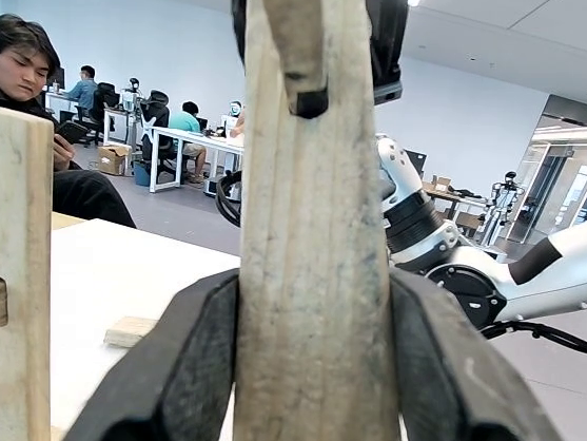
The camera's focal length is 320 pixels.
How long would a straight line from point (488, 318) to point (338, 4) be, in inches? Answer in JSON. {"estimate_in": 11.5}
Point (289, 106) and point (191, 271): which is further from the camera? Answer in JSON. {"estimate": "point (191, 271)"}
Point (488, 318) closer than point (338, 4)? Answer in JSON. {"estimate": false}
hey which is further back, point (121, 340) or point (218, 406)
Answer in JSON. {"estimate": "point (121, 340)"}
What's the length of the vector from point (312, 352) to point (218, 406), in inches? Answer in JSON. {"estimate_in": 1.0}
Give the depth of point (312, 352) relative to the camera. Give it in inches. Answer in JSON. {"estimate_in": 3.1}
What distance separates point (289, 106) from point (121, 340), in inches? Answer in JSON. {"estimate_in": 14.1}
